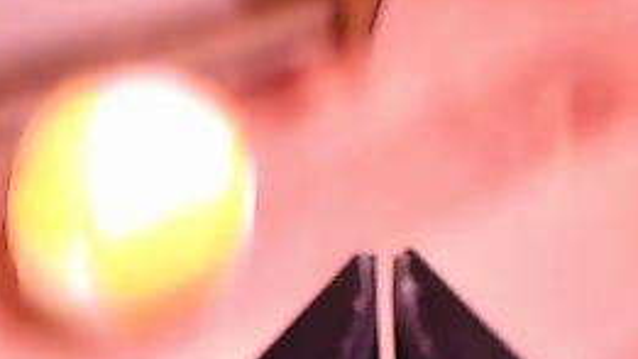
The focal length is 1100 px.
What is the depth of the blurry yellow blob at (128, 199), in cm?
25.6
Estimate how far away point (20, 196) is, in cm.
25.8
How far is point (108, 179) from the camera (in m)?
0.25
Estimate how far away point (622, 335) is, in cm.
30.0
